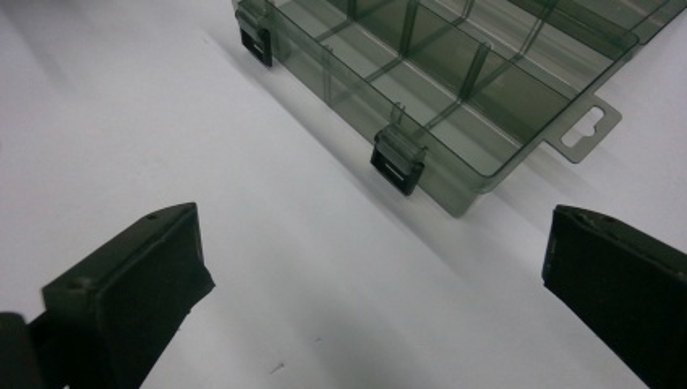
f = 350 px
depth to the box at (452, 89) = 20.8 cm.
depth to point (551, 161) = 19.2 cm.
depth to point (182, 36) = 23.4 cm.
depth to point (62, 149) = 19.0 cm.
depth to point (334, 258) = 16.4 cm.
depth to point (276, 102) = 20.8 cm.
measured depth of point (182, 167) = 18.6 cm.
